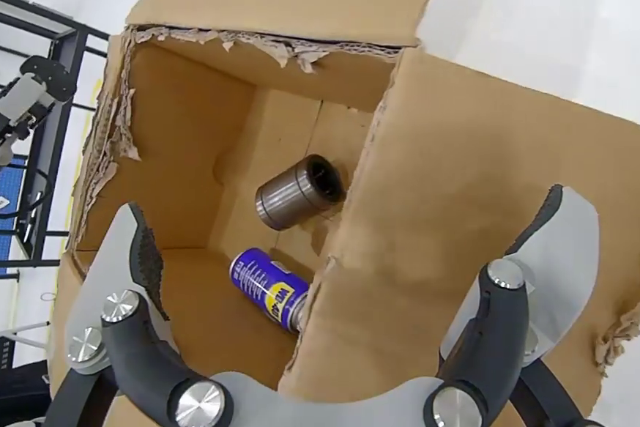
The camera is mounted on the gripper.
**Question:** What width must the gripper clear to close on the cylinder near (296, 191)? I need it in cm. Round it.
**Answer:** 5

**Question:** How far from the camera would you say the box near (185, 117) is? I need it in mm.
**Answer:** 382

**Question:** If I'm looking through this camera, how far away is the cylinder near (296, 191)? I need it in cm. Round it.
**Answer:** 32

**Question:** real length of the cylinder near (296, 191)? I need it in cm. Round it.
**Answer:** 9

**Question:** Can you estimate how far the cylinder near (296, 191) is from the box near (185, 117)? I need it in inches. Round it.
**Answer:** 6

